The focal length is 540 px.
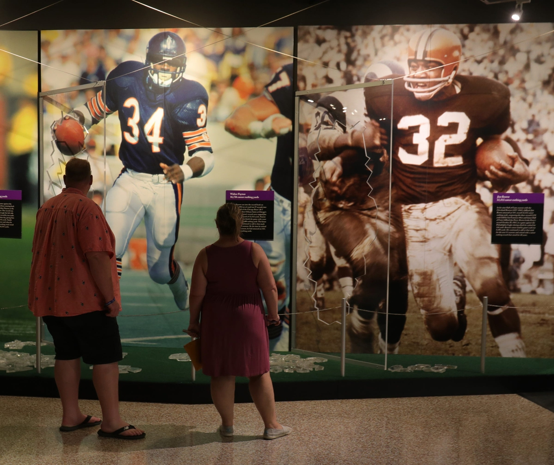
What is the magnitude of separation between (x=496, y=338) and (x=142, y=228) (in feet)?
12.6

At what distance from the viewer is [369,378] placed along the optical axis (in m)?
4.38

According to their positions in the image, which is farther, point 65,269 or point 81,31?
point 81,31

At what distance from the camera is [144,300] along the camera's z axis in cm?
561

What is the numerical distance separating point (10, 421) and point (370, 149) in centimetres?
354

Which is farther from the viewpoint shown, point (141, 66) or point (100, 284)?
point (141, 66)

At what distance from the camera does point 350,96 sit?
4.89m

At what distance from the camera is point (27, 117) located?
569 cm

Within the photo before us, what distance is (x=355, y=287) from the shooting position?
16.1 ft

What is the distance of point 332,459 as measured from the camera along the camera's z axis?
3125 millimetres

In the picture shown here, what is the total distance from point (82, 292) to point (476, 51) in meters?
4.46

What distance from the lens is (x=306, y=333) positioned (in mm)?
5309

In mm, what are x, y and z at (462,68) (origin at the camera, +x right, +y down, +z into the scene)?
(1870, -1657, 5438)

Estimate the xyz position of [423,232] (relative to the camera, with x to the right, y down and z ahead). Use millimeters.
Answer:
(1499, -3, 5512)

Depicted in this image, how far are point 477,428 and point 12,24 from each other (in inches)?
228

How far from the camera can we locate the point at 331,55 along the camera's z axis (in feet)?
18.0

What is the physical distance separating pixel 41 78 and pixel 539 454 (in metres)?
5.56

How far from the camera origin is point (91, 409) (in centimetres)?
391

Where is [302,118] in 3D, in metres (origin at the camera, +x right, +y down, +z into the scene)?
(0.25, -1.10, 5.18)

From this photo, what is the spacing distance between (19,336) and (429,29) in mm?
5247
